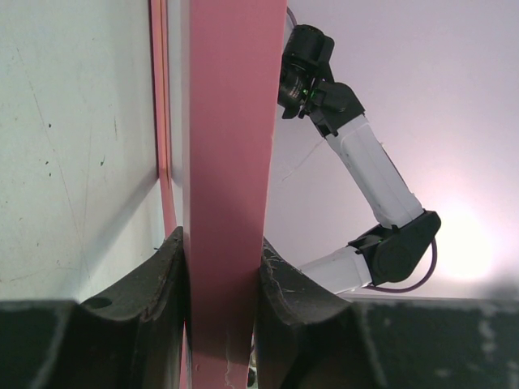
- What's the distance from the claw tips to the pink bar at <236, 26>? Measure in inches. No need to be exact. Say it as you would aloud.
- four inches
